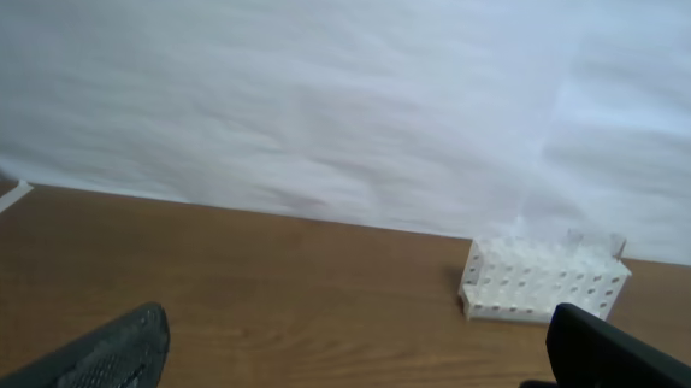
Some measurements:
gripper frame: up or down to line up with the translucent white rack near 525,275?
Down
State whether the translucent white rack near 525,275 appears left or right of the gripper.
Right
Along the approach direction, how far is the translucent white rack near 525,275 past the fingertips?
12 inches
